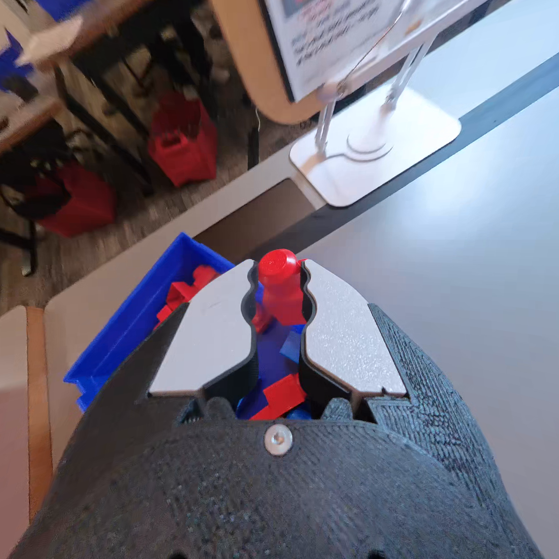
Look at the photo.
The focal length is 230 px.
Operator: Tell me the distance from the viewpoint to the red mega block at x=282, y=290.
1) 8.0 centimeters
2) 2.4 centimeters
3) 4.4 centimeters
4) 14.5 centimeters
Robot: 4
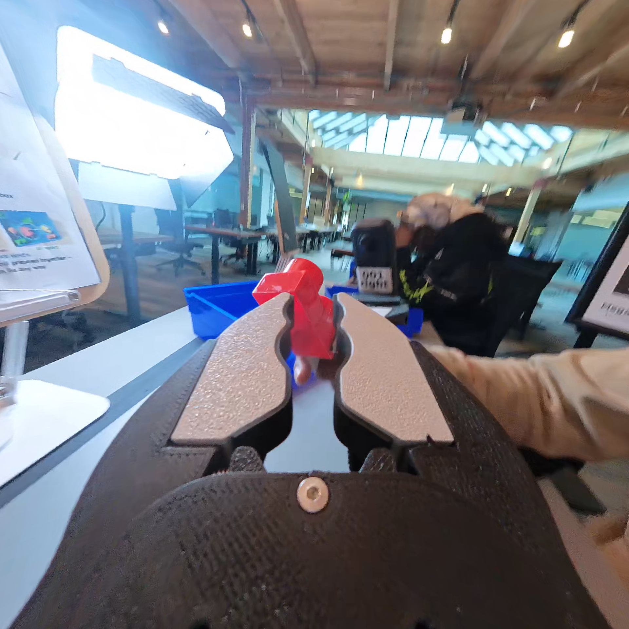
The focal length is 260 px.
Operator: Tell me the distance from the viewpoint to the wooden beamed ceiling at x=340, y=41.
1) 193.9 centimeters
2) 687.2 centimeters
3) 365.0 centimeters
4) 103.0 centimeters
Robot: 3
